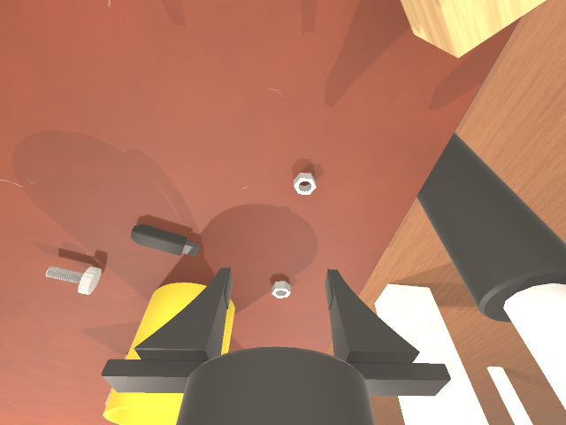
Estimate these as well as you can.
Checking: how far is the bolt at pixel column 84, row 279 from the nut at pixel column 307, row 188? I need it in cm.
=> 21.0 centimetres.
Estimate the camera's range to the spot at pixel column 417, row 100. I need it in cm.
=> 14.9 centimetres.
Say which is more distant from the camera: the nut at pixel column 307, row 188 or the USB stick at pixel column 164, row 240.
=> The USB stick.
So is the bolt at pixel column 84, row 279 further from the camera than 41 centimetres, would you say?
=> No.
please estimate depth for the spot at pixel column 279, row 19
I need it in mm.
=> 125 millimetres.
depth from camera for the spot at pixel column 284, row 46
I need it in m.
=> 0.133 metres.
